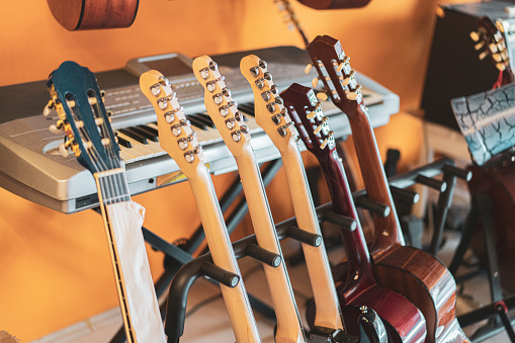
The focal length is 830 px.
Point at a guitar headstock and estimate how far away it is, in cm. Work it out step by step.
Pixel: (82, 117)
Endpoints: (61, 65), (103, 170)
Size in pixels = sqrt((103 - 61)^2 + (170 - 65)^2) = 113 px
Real size: about 20.1 cm
Distance from the camera = focal length * real size / size in pixels = 830 * 20.1 / 113 = 147.6 cm
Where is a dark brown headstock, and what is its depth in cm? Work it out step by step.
Pixel: (336, 74)
Endpoints: (317, 36), (355, 112)
Size in pixels = sqrt((355 - 317)^2 + (112 - 36)^2) = 85 px
Real size: about 18.2 cm
Distance from the camera = focal length * real size / size in pixels = 830 * 18.2 / 85 = 177.7 cm
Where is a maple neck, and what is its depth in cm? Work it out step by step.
Pixel: (311, 252)
Endpoints: (290, 141), (333, 327)
Size in pixels = sqrt((333 - 290)^2 + (327 - 141)^2) = 191 px
Real size: about 39.1 cm
Distance from the camera = focal length * real size / size in pixels = 830 * 39.1 / 191 = 169.9 cm
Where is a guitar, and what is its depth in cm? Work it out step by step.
Pixel: (296, 186)
Endpoints: (254, 55), (337, 328)
Size in pixels = sqrt((337 - 254)^2 + (328 - 55)^2) = 285 px
Real size: about 57.9 cm
Distance from the camera = focal length * real size / size in pixels = 830 * 57.9 / 285 = 168.6 cm
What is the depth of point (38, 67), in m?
2.200
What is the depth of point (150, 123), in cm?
190.1
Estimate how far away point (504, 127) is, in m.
2.014
